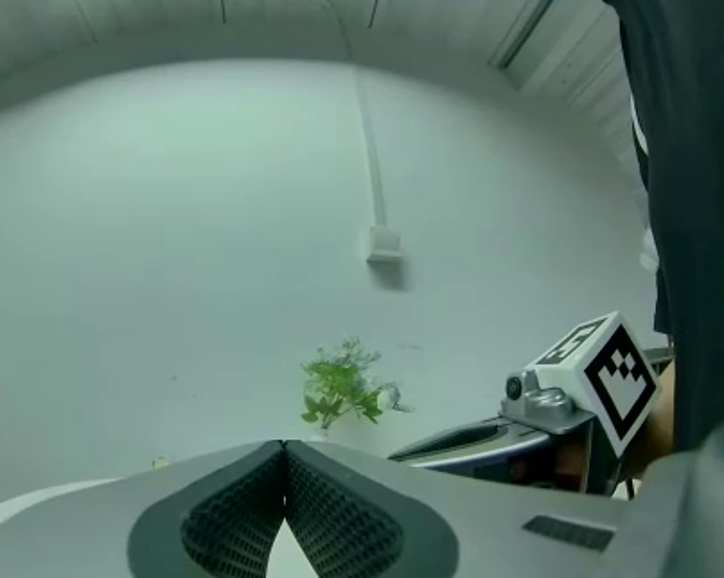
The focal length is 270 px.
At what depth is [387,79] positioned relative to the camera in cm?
108.4

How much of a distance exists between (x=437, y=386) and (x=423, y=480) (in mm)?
724

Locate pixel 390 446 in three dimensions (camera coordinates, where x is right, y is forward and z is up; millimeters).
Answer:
(91, 656, -402)

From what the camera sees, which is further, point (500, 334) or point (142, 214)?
point (500, 334)

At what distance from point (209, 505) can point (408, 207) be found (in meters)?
0.907

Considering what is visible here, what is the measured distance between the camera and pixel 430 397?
72.7cm

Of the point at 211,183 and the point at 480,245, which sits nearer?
the point at 211,183

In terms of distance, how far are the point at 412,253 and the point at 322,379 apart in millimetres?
470

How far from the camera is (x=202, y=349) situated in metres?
0.579

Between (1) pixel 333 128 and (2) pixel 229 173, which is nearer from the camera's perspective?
(2) pixel 229 173

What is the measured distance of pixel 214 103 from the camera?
80.7 cm

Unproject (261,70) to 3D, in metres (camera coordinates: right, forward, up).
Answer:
(-0.352, 0.916, 0.921)

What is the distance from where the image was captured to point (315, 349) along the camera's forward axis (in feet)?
2.185

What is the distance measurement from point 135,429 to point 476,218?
48.62 inches

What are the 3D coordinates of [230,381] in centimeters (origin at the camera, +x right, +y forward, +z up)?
(-31.0, 57.8, -22.7)

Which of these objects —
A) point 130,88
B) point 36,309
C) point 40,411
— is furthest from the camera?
point 130,88

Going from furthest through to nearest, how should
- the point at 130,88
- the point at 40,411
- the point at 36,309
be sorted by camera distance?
1. the point at 130,88
2. the point at 36,309
3. the point at 40,411

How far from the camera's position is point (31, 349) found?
0.408 m

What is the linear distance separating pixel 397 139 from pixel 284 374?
89.5 centimetres

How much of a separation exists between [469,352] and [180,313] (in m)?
0.820

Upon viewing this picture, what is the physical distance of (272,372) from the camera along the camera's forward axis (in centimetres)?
61.6

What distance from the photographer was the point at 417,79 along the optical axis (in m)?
1.150

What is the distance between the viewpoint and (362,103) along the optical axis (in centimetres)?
98.2
